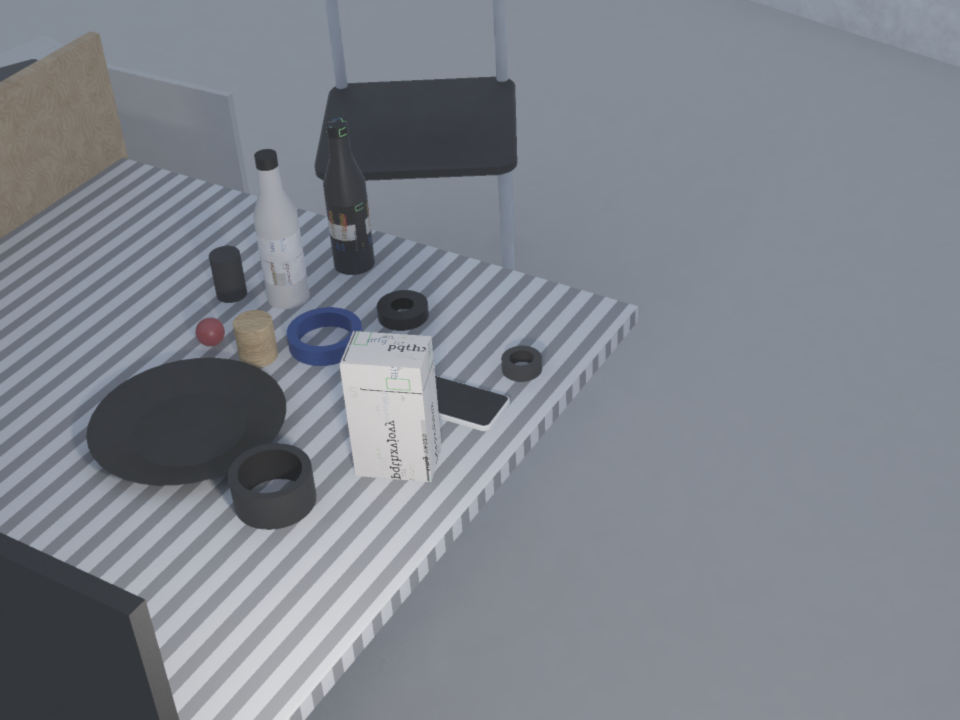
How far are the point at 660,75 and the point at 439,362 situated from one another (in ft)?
8.755

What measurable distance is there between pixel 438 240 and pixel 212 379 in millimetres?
1853

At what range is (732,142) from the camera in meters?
4.013

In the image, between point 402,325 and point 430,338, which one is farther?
point 402,325

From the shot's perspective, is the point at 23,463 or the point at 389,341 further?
the point at 23,463

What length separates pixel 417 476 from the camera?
1.718 m

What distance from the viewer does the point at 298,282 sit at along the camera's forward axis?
200.6 cm

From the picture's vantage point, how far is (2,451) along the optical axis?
1.809 m

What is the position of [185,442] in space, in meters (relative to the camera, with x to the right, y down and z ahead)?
(-0.368, 0.103, 1.798)

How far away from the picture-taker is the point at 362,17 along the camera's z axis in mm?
4808

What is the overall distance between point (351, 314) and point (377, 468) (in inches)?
12.30

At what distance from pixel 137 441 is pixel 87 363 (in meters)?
0.200

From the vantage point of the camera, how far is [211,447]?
5.864 feet

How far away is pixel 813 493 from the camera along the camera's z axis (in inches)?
113.34

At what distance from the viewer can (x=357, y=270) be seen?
2.078m

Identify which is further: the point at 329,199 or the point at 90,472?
the point at 329,199

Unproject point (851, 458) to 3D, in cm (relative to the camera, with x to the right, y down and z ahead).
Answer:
(76.3, 20.2, 295.5)

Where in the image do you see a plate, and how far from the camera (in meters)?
(185, 421), 1.830 meters
